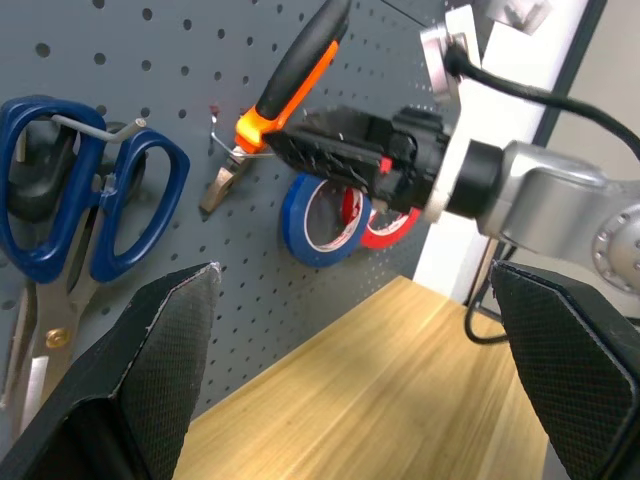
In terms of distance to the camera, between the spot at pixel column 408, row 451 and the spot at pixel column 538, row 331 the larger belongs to the spot at pixel column 408, row 451.
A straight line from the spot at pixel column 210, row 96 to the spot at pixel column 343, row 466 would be 0.32 m long.
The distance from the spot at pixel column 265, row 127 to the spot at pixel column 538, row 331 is 0.19 m.
